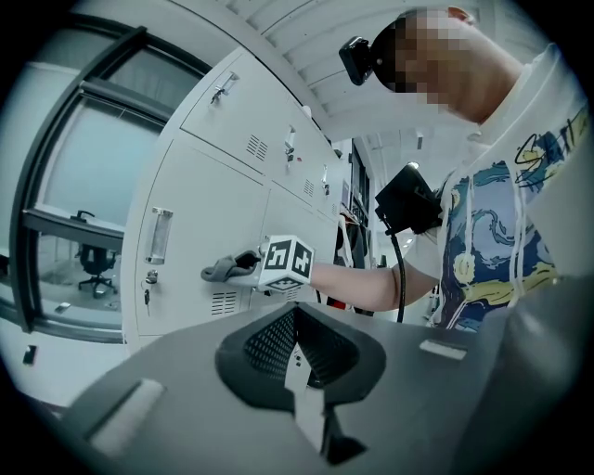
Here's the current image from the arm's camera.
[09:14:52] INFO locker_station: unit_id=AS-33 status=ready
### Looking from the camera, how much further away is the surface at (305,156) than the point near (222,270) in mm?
The depth offset of the surface at (305,156) relative to the point near (222,270) is 307 mm.

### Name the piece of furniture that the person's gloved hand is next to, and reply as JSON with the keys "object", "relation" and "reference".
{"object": "gloved hand", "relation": "next to", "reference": "metal locker"}

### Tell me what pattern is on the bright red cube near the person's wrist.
The cube isn't red; it's white with black square marker patterns.

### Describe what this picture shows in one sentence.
A fisheye view over a gripper with dark, textured fingers shows a person with a head-mounted camera reaching toward pale metal lockers, with a window and an office chair in the background.

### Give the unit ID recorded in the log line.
AS-33

